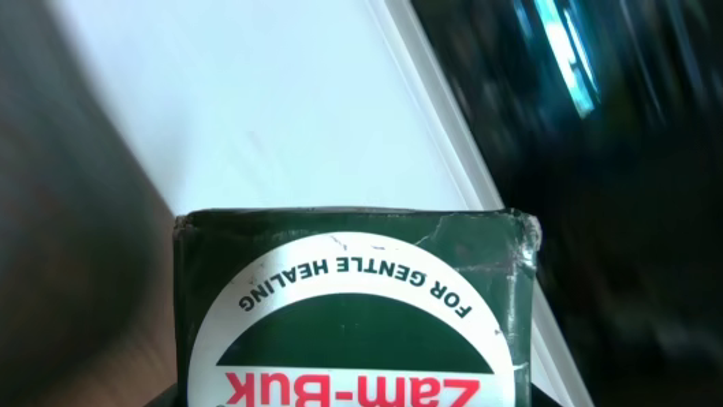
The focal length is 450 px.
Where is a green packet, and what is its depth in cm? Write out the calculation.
Position in the image: (353, 307)
Endpoints: (178, 350), (529, 350)
Apparent span = 529 - 178 = 351 px
Physical span: about 6.0 cm
Distance = focal length * physical span / apparent span = 450 * 6.0 / 351 = 7.7 cm
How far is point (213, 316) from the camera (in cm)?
7.5
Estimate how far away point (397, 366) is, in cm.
7.3
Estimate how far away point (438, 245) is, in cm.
7.3
